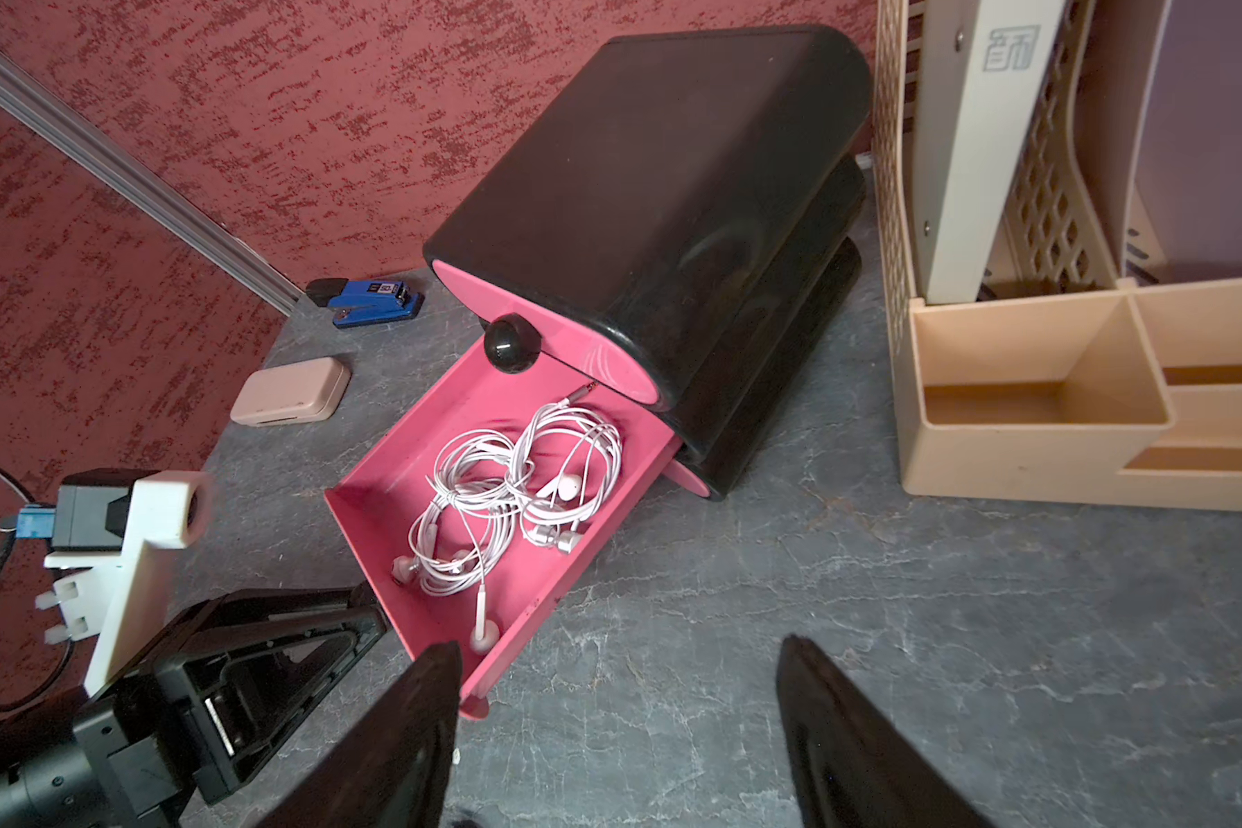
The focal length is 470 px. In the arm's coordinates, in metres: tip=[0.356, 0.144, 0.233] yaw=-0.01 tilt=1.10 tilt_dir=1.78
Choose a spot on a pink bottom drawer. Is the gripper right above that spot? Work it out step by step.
Pink bottom drawer: at (378, 500)
Where the gripper would land: (767, 718)
Gap right in the picture ≈ -0.254 m
Gap up in the picture ≈ 0.130 m
Picture right, in the arm's axes = (cos(yaw), sin(yaw)) = (cos(-0.01), sin(-0.01)) = (1.000, -0.010)
Picture up, in the arm's axes = (-sin(yaw), cos(yaw)) = (0.010, 1.000)
Move = gap right * picture right + gap up * picture up = -0.254 * (1.000, -0.010) + 0.130 * (0.010, 1.000) = (-0.253, 0.133) m
Goal = tip + move = (0.356, 0.144) + (-0.253, 0.133) = (0.103, 0.277) m
Length of the move = sqrt((-0.253)^2 + 0.133^2) = 0.286 m
Lined up (within 0.02 m)? 0.286 >= 0.02, so no
